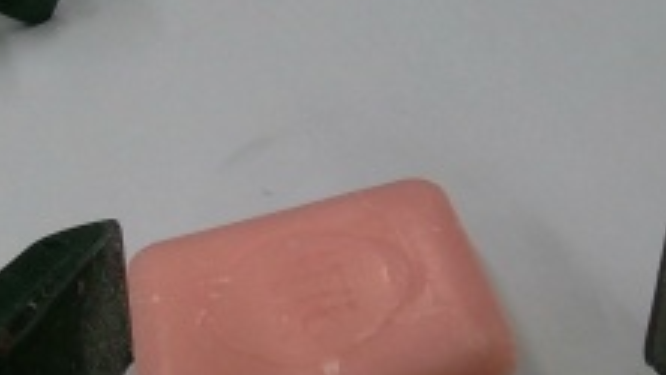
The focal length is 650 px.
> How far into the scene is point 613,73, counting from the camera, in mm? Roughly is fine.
About 213 millimeters
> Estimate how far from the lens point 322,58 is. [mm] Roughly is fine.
About 228 millimeters
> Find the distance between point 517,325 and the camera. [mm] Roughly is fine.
About 159 millimeters
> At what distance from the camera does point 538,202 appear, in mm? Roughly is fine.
About 182 millimeters
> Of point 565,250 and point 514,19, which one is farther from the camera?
Point 514,19
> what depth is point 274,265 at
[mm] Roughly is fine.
About 140 millimeters
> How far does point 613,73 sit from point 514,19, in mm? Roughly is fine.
About 40 millimeters
